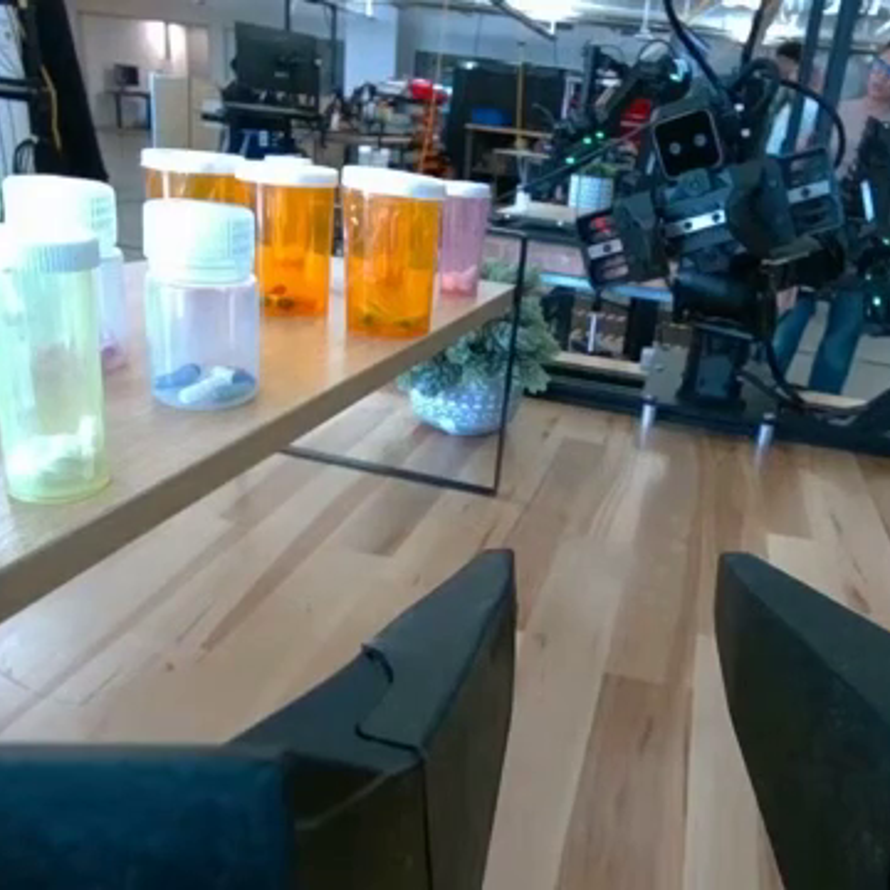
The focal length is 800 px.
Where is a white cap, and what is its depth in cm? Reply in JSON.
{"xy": [196, 231], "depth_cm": 23.4}
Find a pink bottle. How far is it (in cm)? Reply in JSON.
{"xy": [466, 211], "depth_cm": 46.5}
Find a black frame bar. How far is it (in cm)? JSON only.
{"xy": [330, 458], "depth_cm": 58.8}
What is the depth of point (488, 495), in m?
0.561
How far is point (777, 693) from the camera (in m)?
0.084
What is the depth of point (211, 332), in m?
0.242
